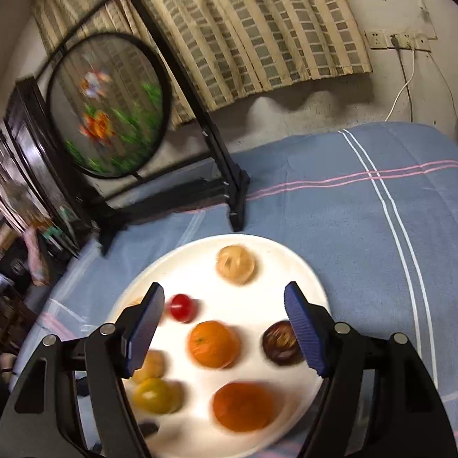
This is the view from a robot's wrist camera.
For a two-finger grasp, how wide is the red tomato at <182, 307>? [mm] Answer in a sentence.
The real-world width of the red tomato at <182, 307> is close to 32 millimetres.
